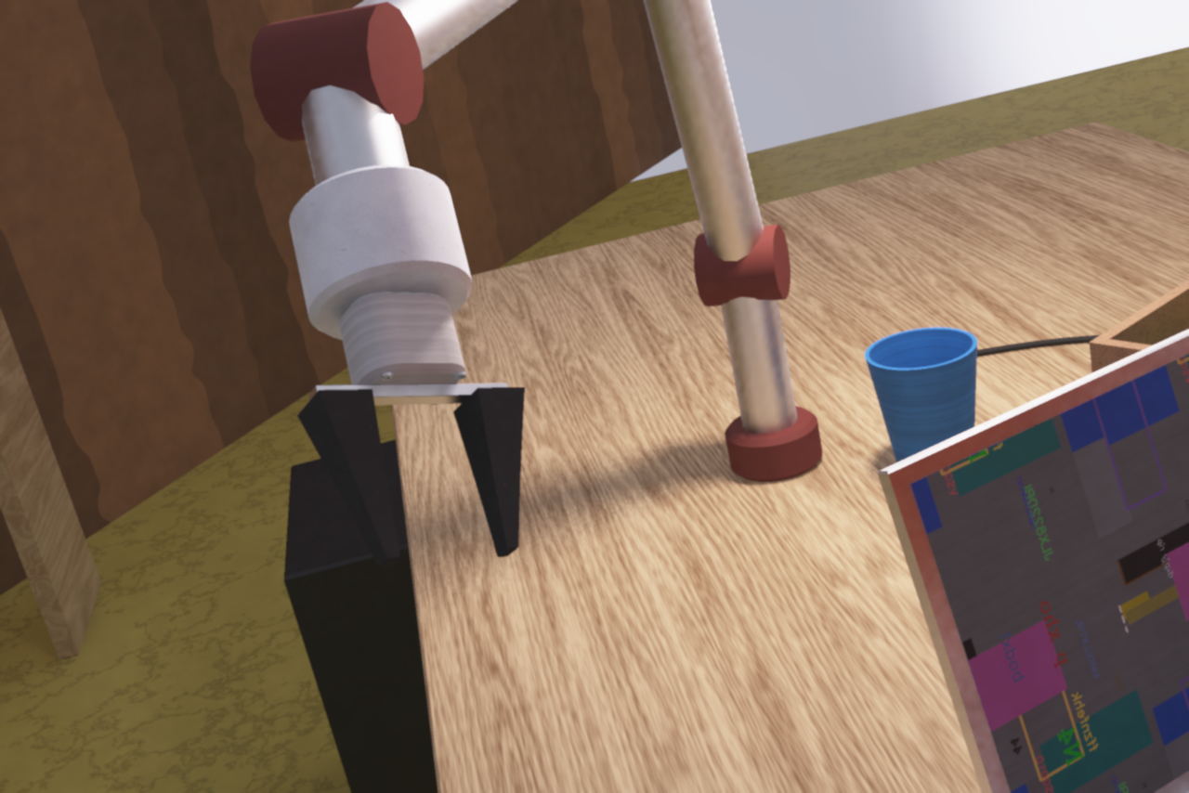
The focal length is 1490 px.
**Question:** Okay, how far behind the cup at pixel x=924, y=392 does the spot at x=384, y=745 sit? Tell me briefly.
**Answer:** by 89.2cm

**Question:** Please tell me the depth of the spot at x=1052, y=695 as seen from the camera. Tell me briefly.
**Answer:** About 66.6cm.

**Question:** Between the spot at x=1074, y=373 and the spot at x=1021, y=632, which is nearer the lens? Answer in a sentence.
**Answer:** I'd say the spot at x=1021, y=632.

**Question:** distance the cup at pixel x=924, y=392 and the spot at x=1021, y=632
Tell me briefly.
**Answer:** Around 39.5cm.

**Question:** What's the camera depth reading for the spot at x=716, y=357? Tell me briefly.
**Answer:** Maybe 138.8cm.

**Question:** How much distance separates the camera from the spot at x=206, y=743? Tell me briefly.
**Answer:** Somewhere near 244.7cm.

